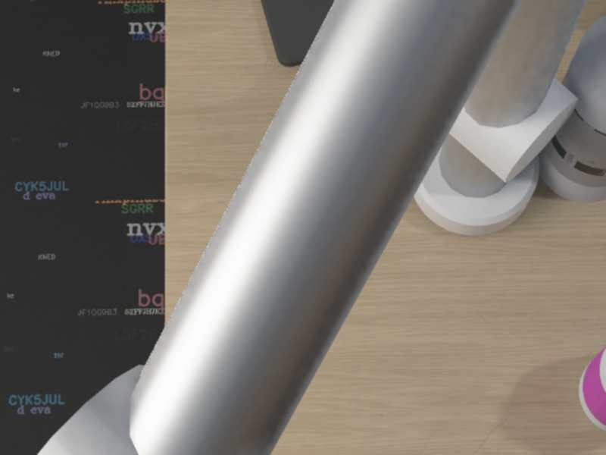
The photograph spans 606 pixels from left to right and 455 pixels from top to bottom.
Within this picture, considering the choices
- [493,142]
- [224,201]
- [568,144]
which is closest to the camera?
[493,142]

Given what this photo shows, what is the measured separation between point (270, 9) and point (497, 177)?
0.233 meters

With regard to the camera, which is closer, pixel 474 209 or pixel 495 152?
pixel 495 152

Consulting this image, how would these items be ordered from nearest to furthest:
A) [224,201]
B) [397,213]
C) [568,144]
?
[397,213] → [568,144] → [224,201]

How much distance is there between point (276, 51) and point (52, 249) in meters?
0.734

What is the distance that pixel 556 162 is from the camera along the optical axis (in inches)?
44.44

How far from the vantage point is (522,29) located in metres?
0.840

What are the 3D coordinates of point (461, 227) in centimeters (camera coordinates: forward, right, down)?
(114.4, 11.6, 0.0)

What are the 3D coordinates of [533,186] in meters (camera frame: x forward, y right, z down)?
(1.143, 0.168, -0.030)

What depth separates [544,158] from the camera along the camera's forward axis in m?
1.151

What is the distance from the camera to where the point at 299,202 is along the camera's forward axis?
20.21 inches

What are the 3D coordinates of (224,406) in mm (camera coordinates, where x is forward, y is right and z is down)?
(532, -27, 61)

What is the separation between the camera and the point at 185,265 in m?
1.160

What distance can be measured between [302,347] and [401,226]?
642 millimetres

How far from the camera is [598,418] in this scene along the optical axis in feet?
3.640

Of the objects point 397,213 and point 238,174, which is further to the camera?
point 238,174

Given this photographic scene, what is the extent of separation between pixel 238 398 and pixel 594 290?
2.187 feet

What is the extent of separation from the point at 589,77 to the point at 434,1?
52.0 cm

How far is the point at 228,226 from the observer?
53.2 cm

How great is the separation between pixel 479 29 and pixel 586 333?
0.678 m

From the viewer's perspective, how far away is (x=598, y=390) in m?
1.068

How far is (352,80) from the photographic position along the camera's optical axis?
19.78 inches
